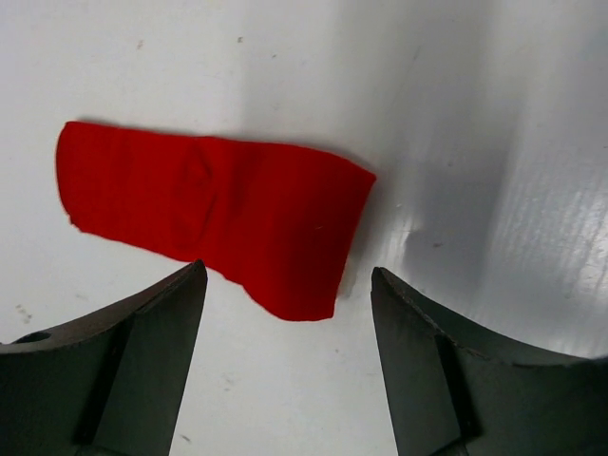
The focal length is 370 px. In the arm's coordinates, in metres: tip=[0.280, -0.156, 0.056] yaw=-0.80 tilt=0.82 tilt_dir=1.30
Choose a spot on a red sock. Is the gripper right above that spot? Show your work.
Red sock: pixel (269, 213)
Going straight down, the gripper lands at: (331, 251)
Error right in the image: about -0.036 m
Error up in the image: about 0.016 m
Image right, in the arm's axes = (cos(yaw), sin(yaw)) = (cos(-0.80), sin(-0.80)) = (0.697, -0.717)
Image up, in the arm's axes = (-sin(yaw), cos(yaw)) = (0.717, 0.697)
Move = error right * image right + error up * image up = -0.036 * (0.697, -0.717) + 0.016 * (0.717, 0.697) = (-0.014, 0.037) m
New position = tip + move = (0.280, -0.156) + (-0.014, 0.037) = (0.266, -0.119) m
Length of the move = sqrt((-0.014)^2 + 0.037^2) = 0.040 m
Lined up (within 0.02 m)? 0.040 >= 0.02, so no
